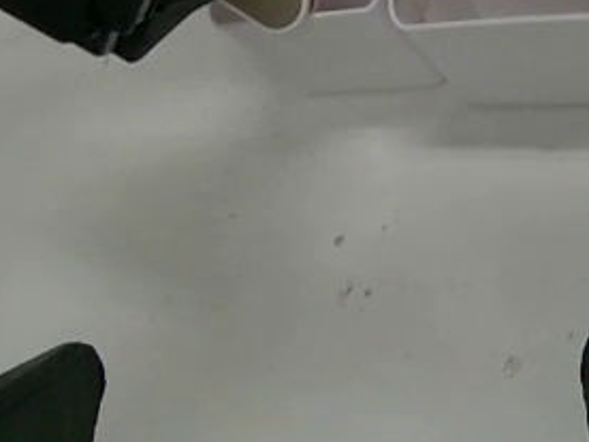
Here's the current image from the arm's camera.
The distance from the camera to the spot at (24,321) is 0.51 m.
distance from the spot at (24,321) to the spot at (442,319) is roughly 0.27 m
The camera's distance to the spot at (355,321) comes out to 0.38 m.
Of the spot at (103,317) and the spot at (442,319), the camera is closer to the spot at (442,319).
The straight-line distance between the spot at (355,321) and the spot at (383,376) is 0.03 m.
